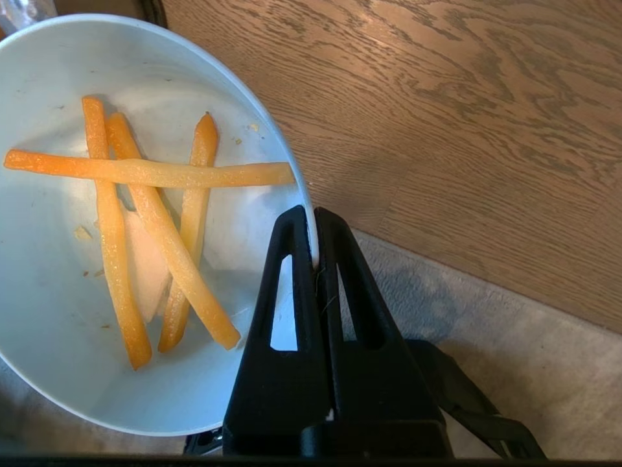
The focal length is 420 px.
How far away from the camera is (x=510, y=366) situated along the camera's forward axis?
816 millimetres

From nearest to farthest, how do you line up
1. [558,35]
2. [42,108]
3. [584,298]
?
[42,108] → [558,35] → [584,298]

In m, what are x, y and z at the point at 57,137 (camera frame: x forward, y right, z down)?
(0.138, -0.088, -0.033)

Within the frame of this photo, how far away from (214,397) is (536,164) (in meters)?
0.672

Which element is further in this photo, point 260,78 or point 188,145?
point 260,78

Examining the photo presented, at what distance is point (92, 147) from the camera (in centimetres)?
13.7

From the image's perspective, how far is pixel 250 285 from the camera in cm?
15.6

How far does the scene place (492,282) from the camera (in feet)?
2.491

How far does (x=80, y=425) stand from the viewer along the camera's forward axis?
2.762 ft

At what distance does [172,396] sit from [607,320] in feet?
2.848

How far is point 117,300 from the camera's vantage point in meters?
0.141

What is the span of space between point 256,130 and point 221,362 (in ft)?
0.263

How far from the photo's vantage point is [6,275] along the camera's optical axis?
13.3cm

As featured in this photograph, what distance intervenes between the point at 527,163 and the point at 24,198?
2.260 ft

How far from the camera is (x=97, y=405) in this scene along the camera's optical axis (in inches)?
5.19

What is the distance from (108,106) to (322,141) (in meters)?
0.523

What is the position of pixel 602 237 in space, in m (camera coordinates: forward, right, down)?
(0.718, 0.474, 0.006)

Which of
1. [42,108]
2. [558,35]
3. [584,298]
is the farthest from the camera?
[584,298]

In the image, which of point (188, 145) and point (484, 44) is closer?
point (188, 145)

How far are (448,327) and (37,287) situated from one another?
752 mm

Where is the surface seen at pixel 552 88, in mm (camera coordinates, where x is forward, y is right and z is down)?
(624, 343, -207)

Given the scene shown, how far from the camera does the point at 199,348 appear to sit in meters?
0.149

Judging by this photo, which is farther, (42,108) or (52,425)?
(52,425)
